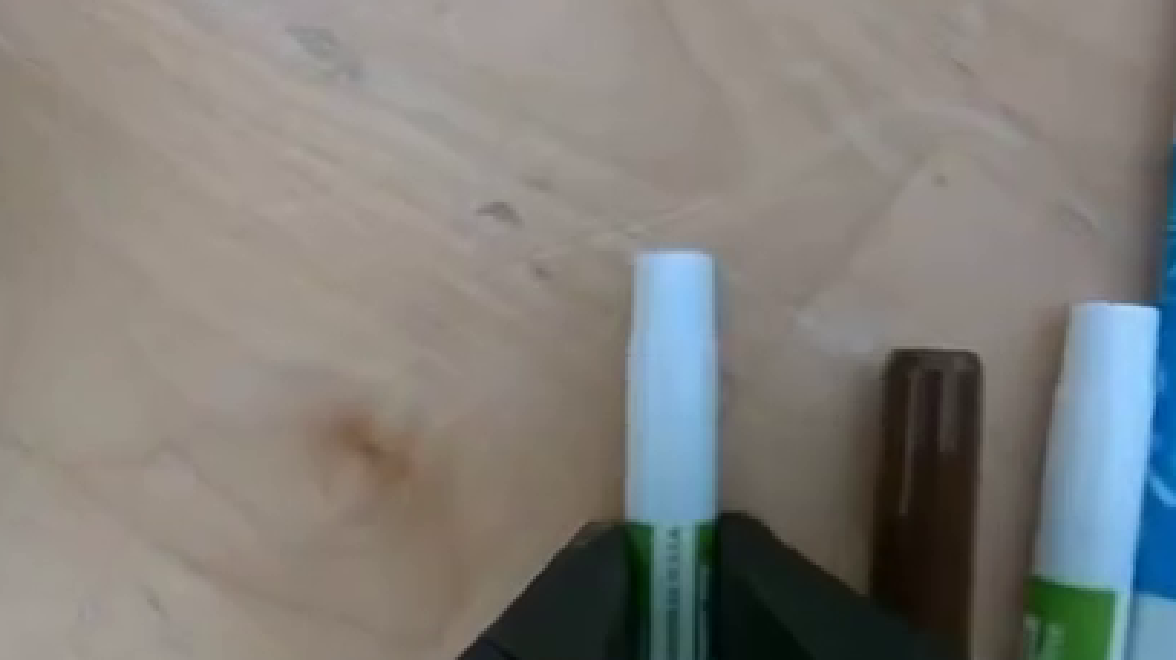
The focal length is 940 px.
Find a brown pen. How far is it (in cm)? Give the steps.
Position in the image: (929, 476)
Edge pixels: (873, 500), (974, 504)
Size in the image = sqrt((974 - 873)^2 + (504 - 500)^2) = 101 px
Physical size ≈ 1.0 cm
Distance from the camera = focal length * physical size / size in the image = 940 * 1.0 / 101 = 9.3 cm
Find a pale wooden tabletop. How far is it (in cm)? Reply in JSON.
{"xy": [159, 306], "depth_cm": 10.9}
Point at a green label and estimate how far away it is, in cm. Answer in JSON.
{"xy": [670, 629], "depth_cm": 9.8}
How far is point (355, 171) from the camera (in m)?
0.11
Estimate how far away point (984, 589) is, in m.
0.11
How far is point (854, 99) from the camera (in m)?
0.10
